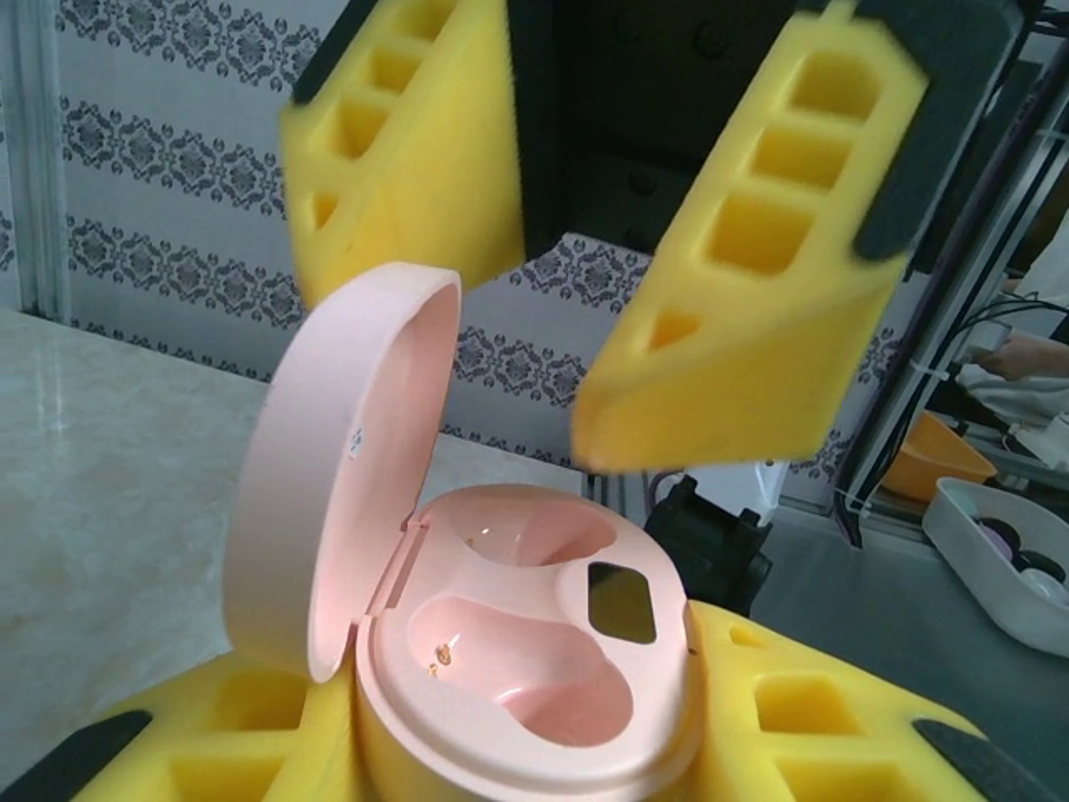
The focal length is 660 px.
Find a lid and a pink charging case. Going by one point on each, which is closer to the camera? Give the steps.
Lid: pixel (351, 416), depth ≈ 5.4 cm
Pink charging case: pixel (495, 568), depth ≈ 8.5 cm
Compare the depths: 5.4 < 8.5
Answer: lid
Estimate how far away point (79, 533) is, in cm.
48.7
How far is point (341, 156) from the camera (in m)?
0.105
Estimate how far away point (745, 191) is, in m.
0.078
